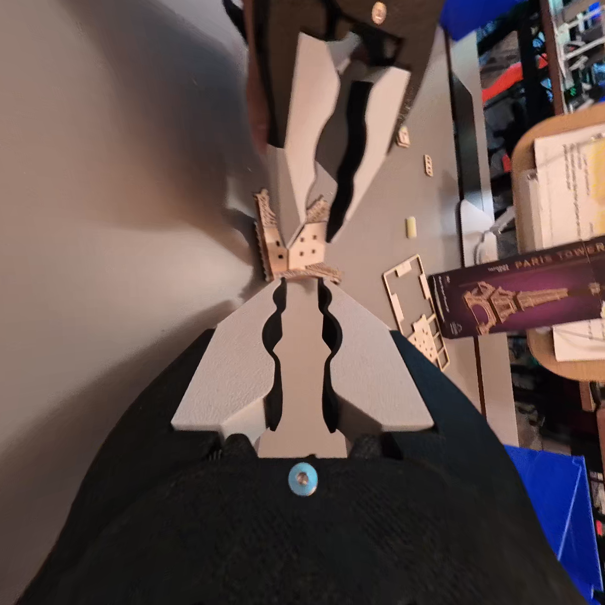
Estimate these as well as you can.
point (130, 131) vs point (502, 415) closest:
point (130, 131)
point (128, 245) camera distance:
14.6 cm
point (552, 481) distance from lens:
35.8 cm
